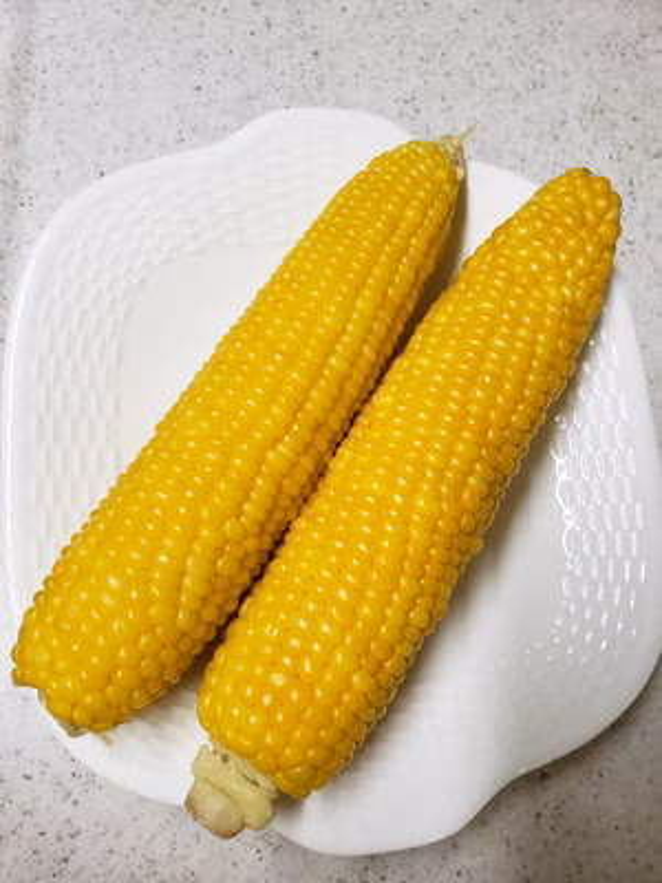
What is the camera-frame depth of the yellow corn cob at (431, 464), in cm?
19.6
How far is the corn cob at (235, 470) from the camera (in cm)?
20.2
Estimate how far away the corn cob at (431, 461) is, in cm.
19.6
